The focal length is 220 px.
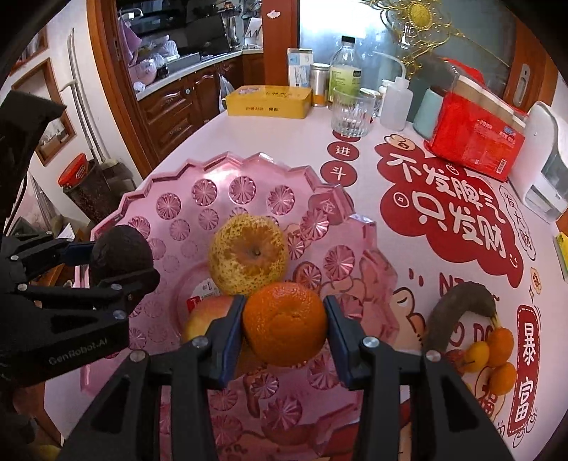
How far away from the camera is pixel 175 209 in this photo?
0.213 meters

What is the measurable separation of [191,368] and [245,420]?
0.090 m

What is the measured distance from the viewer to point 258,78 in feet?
5.138

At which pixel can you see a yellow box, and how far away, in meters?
(268, 101), 0.389 meters

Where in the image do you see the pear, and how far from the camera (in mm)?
(247, 254), 157 mm

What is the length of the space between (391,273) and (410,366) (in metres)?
0.079

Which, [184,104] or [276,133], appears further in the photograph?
[184,104]

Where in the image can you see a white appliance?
(547, 160)

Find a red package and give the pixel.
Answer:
(476, 138)

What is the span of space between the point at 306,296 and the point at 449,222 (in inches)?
11.24

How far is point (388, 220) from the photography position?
253 mm

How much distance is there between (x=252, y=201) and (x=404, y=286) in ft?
0.606

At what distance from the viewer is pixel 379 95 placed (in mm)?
382

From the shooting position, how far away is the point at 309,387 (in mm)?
121

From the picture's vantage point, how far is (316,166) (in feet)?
1.018

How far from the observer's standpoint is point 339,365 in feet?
0.252

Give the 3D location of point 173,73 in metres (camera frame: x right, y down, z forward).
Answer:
(-0.685, -1.047, 0.885)

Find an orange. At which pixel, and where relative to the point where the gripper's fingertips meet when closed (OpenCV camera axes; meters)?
(286, 323), offset (0.000, -0.002, -0.038)

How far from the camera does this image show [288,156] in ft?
1.066

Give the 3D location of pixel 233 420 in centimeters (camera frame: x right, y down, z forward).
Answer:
(-3.5, 12.1, 11.0)

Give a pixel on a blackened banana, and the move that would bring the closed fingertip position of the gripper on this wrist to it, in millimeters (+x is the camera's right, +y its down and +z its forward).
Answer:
(458,305), offset (174, 25, 31)
